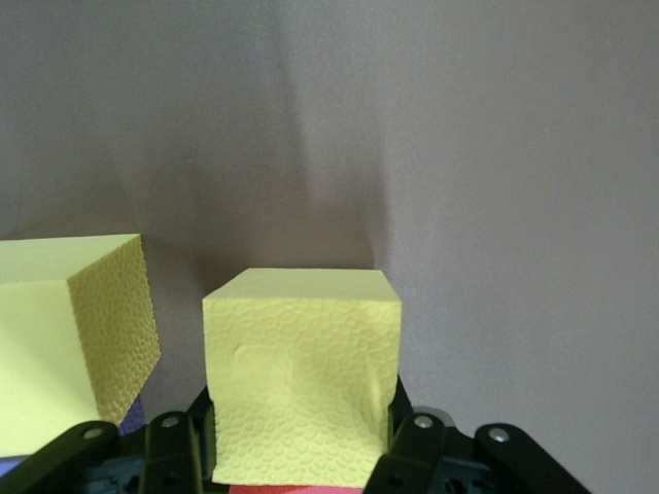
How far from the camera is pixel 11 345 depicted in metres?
0.116

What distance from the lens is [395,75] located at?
0.164m

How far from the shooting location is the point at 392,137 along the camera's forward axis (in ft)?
0.559

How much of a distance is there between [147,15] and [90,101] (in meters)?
0.040

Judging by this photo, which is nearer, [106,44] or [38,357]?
[38,357]

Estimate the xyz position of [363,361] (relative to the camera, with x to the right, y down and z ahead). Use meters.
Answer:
(0.010, 0.035, 0.125)

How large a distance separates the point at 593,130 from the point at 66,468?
0.736ft

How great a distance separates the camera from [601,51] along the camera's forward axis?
0.168 m

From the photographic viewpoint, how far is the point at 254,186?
0.562 feet

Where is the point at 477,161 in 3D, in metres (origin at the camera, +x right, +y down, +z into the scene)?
(0.064, -0.040, 0.177)

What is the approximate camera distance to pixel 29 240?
0.549 ft

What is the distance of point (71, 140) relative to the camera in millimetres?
160

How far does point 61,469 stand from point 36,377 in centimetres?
4.1

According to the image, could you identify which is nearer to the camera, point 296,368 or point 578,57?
point 296,368

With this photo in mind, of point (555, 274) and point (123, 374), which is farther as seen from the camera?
point (555, 274)

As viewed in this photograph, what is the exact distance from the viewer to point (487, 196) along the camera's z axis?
18.1cm

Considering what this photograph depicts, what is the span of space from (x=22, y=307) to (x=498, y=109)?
18.8 cm

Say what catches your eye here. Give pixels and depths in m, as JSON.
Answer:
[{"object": "yellow block", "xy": [302, 376], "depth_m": 0.125}]
